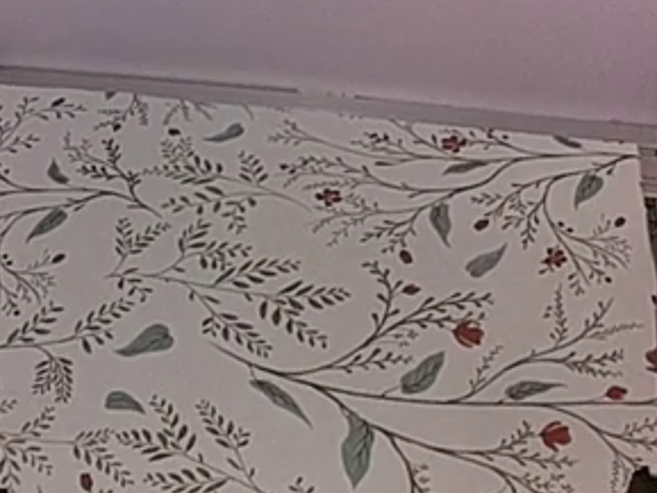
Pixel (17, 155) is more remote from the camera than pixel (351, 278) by 3.0 inches.
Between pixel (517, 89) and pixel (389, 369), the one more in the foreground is pixel (389, 369).
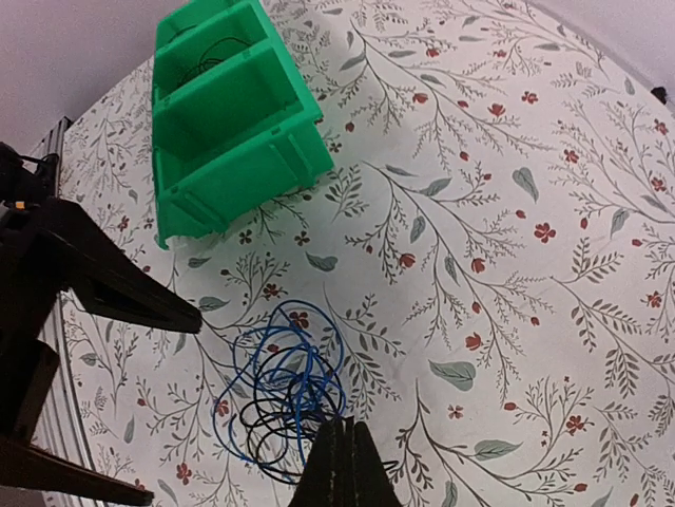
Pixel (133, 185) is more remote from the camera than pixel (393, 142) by 3.2 inches.
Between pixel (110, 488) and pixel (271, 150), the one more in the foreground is pixel (110, 488).
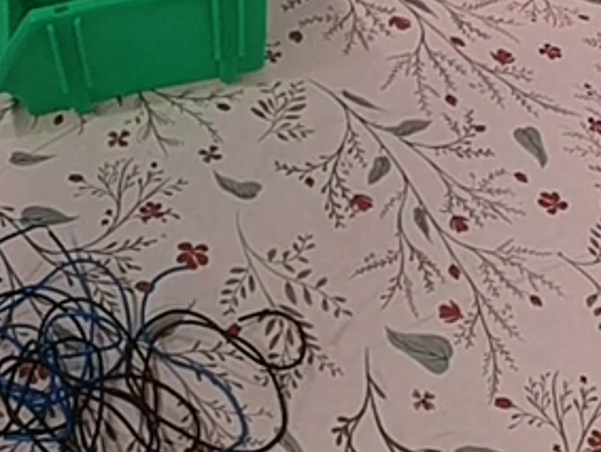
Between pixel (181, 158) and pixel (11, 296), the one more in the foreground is pixel (11, 296).
